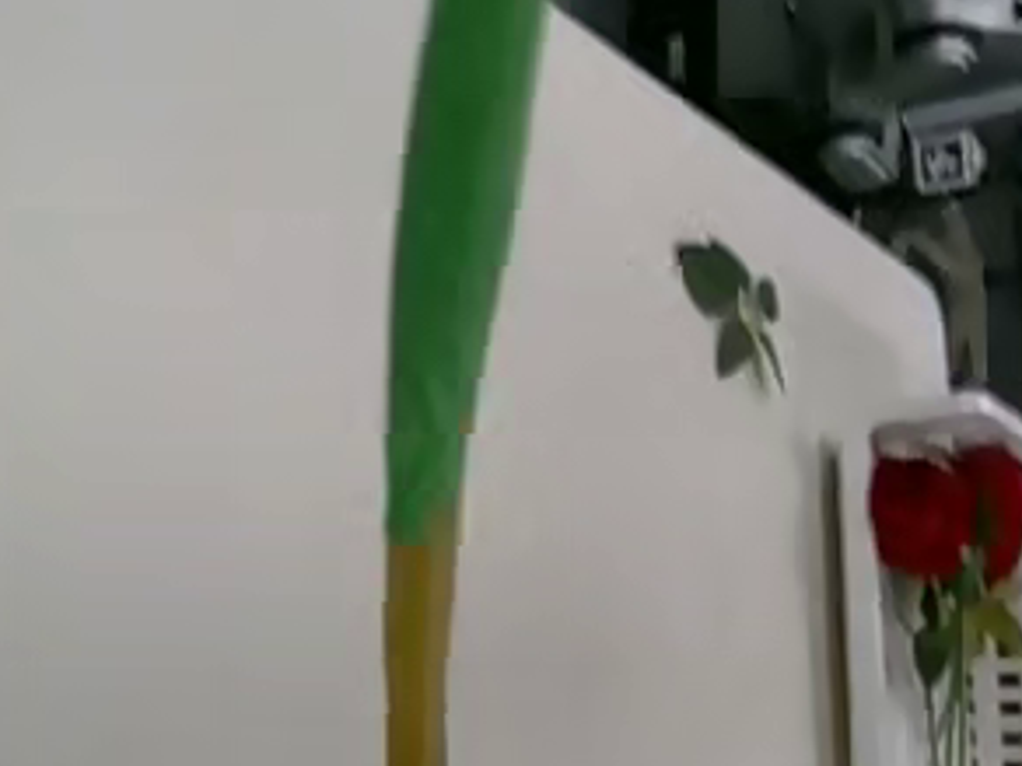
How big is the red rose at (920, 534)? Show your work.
True size ≈ 8.9 cm
Edges: (920, 459), (920, 578)
Size in the image = 578 - 459 = 119 px
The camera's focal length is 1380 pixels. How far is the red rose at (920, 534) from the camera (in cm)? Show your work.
Depth = focal length × true size / size in the image = 1380 × 8.9 / 119 = 103.2 cm
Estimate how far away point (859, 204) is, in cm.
283.8
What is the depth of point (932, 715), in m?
1.140
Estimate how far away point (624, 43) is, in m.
2.582
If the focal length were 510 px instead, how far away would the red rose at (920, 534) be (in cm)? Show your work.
Depth = focal length × true size / size in the image = 510 × 8.9 / 119 = 38.1 cm
